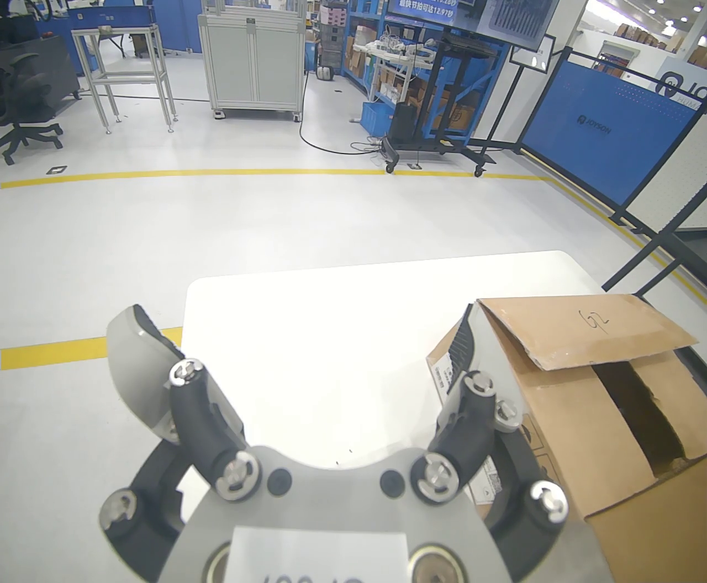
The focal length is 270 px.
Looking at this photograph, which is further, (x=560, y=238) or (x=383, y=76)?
(x=383, y=76)

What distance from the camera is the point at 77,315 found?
1075mm

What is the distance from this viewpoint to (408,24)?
99.78 inches

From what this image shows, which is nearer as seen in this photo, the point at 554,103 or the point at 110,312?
the point at 110,312

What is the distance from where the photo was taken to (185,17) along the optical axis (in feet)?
13.094

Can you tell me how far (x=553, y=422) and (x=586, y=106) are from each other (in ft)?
12.535

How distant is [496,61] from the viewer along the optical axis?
2423 mm

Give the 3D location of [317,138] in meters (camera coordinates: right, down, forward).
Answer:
(-0.208, -1.632, 2.692)

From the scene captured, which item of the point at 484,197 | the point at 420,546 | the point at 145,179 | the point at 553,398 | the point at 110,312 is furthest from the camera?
the point at 484,197

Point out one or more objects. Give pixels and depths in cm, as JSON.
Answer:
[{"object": "box", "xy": [579, 397], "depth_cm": 26.7}]

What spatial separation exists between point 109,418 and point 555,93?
15.008 feet

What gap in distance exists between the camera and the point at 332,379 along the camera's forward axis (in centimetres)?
40.9

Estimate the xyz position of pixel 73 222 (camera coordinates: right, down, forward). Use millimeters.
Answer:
(-1550, -433, 1446)

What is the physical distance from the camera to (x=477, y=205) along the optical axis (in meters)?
2.181

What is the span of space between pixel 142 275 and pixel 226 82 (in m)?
2.411

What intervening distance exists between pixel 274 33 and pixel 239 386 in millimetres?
3320

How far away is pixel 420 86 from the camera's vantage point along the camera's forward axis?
8.474 feet

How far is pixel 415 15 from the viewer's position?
172.3 cm
